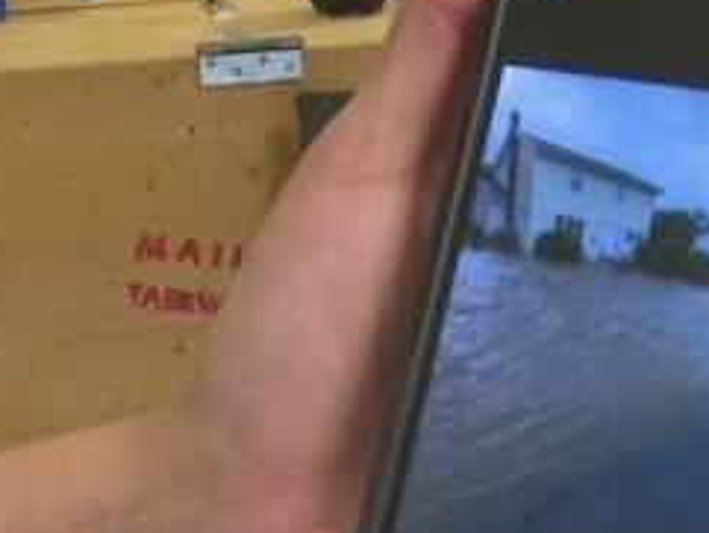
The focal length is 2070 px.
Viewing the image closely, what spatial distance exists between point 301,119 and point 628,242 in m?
1.26

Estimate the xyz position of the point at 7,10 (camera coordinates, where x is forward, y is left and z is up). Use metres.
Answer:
(2.23, 0.37, 0.28)

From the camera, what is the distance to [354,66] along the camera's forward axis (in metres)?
2.01

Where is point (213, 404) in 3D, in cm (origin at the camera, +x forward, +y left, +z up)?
(78, 5, -5)

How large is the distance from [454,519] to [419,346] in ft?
0.20

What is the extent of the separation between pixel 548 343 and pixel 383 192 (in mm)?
87

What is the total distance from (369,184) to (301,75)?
124 cm

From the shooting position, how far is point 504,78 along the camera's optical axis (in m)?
0.75

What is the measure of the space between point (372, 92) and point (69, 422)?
4.25 feet

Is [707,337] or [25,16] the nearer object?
[707,337]

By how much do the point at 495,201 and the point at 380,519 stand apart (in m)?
0.12

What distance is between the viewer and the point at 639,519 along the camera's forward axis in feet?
2.29

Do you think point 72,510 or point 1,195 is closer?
point 72,510

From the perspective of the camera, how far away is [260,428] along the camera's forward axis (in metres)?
0.77

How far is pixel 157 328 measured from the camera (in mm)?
2018

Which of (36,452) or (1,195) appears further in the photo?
(1,195)

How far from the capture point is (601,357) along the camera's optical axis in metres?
0.72

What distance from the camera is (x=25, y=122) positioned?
1.94 m

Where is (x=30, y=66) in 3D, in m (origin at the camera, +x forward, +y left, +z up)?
(1.94, 0.30, 0.19)

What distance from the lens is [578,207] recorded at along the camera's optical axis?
28.9 inches

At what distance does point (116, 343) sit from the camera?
6.61ft
